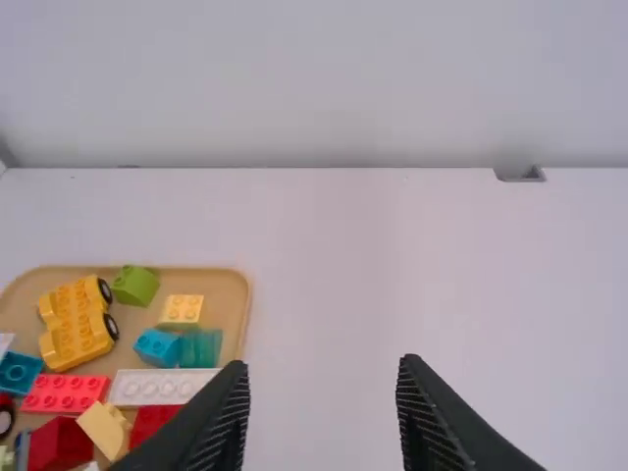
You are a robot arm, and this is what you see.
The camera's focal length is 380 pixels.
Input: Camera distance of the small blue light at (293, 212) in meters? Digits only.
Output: Not visible.
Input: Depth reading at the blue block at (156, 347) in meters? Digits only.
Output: 0.338
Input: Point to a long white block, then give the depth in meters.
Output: (163, 389), 0.327 meters
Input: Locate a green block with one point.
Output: (134, 285)
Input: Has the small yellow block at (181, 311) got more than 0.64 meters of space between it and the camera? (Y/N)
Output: N.
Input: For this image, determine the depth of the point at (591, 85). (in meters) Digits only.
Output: 0.485
